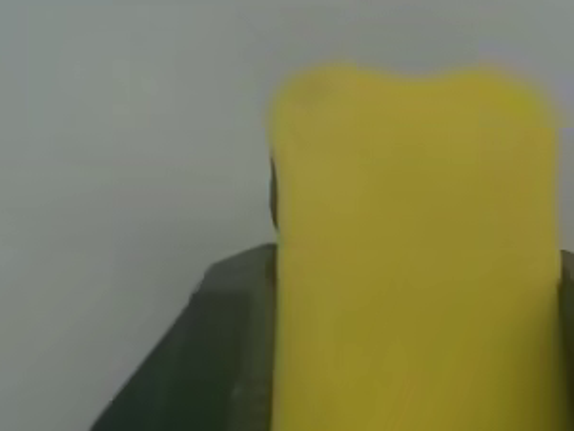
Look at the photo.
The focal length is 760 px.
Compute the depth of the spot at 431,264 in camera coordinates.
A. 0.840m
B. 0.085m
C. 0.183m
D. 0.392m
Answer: B. 0.085m
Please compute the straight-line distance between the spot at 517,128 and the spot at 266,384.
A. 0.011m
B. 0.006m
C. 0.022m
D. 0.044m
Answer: D. 0.044m
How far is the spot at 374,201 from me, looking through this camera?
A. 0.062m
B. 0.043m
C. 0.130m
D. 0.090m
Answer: D. 0.090m
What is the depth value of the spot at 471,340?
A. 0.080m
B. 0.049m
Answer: A. 0.080m
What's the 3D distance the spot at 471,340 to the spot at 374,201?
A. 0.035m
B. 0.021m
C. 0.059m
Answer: B. 0.021m
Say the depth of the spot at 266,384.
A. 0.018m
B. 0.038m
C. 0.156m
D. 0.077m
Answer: D. 0.077m
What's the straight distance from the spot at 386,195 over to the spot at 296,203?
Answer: 0.011m
